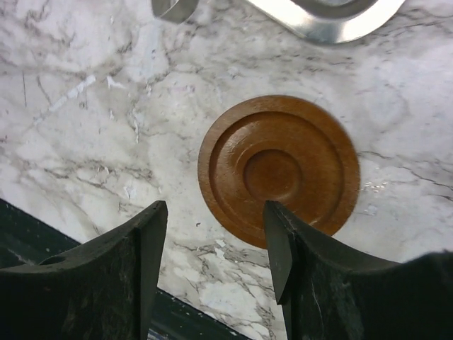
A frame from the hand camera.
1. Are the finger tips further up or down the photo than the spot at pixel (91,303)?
up
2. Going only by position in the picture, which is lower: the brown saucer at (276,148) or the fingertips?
the fingertips
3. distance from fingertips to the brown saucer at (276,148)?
6.2 cm
